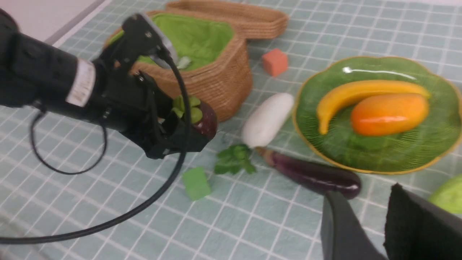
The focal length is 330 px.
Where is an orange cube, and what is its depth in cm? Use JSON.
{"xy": [275, 61], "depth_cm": 65.0}
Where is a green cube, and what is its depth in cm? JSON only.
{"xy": [196, 182], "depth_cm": 50.6}
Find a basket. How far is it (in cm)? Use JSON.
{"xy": [223, 76], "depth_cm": 54.5}
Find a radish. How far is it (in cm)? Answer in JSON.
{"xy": [266, 118], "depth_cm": 53.9}
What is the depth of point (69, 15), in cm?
103.9
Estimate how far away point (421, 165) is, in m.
0.46
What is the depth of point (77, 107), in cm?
30.2
